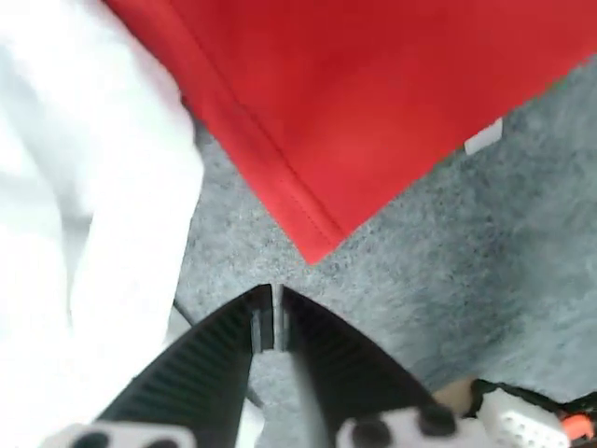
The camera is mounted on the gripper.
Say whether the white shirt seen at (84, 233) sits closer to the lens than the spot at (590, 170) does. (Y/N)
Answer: Y
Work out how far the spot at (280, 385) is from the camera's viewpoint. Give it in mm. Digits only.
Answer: 227
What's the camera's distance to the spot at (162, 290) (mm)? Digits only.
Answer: 168
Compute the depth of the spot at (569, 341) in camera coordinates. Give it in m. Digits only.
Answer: 0.23
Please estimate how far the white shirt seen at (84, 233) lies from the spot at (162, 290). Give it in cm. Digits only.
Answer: 4
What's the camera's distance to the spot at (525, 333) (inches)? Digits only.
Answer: 9
